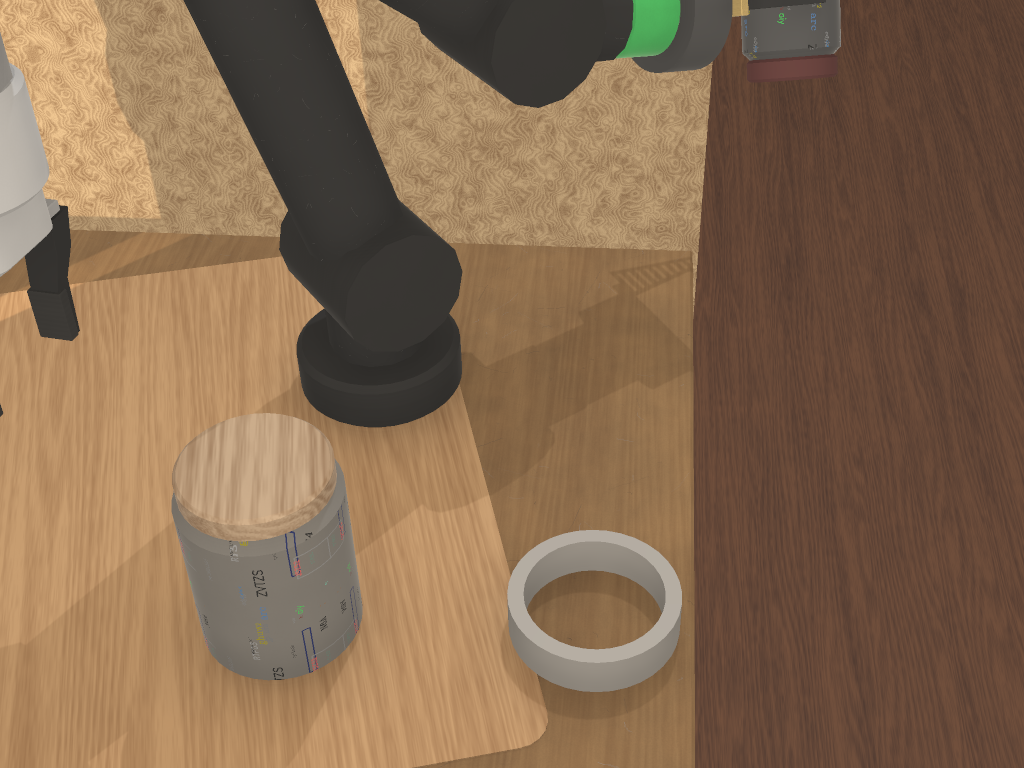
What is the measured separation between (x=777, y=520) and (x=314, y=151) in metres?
1.128

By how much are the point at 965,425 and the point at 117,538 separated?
135.6 cm

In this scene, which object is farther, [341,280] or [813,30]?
[813,30]

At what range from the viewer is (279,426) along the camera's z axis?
0.713 m

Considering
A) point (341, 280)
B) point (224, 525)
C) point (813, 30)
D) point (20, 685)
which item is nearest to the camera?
point (224, 525)

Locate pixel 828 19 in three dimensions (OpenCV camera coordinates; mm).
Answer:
(210, -242, 930)

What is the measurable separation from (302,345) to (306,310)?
3.59 inches

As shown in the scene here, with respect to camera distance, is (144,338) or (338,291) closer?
(338,291)

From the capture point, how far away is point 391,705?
2.382 feet

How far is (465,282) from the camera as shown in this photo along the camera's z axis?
1.010 metres

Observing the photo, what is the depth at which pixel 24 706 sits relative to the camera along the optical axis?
73.1 centimetres

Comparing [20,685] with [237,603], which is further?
[20,685]

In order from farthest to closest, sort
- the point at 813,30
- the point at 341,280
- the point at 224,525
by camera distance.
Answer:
the point at 813,30 → the point at 341,280 → the point at 224,525

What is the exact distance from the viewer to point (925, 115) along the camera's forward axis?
2516 mm

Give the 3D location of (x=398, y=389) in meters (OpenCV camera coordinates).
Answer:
(-0.070, 0.003, 0.870)

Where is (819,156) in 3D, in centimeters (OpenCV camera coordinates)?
(53.1, -39.3, 241.8)

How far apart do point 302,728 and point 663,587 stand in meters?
0.204

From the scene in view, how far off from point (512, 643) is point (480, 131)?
1.667 ft

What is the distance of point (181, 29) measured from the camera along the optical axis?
1095 millimetres

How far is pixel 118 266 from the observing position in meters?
1.036

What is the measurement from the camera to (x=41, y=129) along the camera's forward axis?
1167 mm

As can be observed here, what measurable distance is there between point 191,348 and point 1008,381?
1.349 m

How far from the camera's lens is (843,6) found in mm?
2859
